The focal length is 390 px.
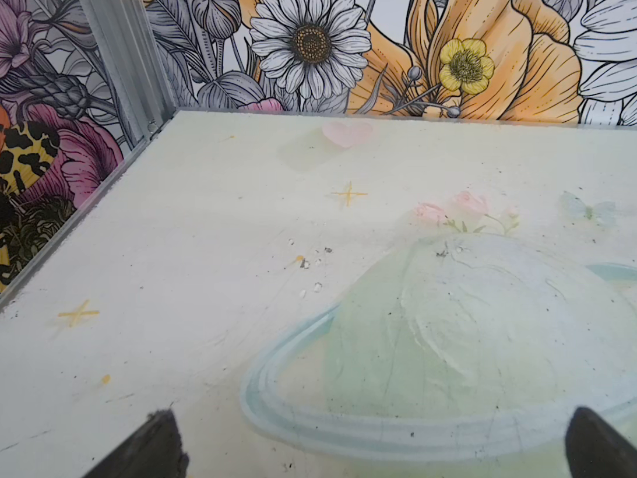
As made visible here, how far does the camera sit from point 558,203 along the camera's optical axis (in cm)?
29.8

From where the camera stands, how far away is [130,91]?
0.455 meters

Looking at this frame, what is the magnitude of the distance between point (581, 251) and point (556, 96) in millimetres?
213

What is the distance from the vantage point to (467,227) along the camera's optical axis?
0.950ft

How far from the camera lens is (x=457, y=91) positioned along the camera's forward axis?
41.4cm

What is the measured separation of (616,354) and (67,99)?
471mm

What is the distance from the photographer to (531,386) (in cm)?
20.2

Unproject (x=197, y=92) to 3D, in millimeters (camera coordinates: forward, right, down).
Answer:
(478, -137, -162)

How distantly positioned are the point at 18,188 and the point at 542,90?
1.622 feet

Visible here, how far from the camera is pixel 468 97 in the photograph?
0.415 meters

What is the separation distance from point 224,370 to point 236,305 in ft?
0.139

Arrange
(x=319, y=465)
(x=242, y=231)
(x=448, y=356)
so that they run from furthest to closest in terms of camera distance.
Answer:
(x=242, y=231) > (x=448, y=356) > (x=319, y=465)

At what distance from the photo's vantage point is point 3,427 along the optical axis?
0.229 m

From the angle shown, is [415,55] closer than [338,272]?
No

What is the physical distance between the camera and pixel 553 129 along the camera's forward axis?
14.44 inches

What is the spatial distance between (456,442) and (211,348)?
14.4 cm

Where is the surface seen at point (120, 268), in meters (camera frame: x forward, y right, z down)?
(0.299, -0.134, 0.018)

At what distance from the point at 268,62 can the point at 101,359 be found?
1.042ft

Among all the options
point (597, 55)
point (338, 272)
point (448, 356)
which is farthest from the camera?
point (597, 55)

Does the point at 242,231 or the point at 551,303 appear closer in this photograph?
the point at 551,303

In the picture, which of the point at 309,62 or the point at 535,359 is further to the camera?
the point at 309,62

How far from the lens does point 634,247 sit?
0.840ft

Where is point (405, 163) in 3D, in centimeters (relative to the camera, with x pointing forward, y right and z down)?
(35.3, 8.3, -6.6)
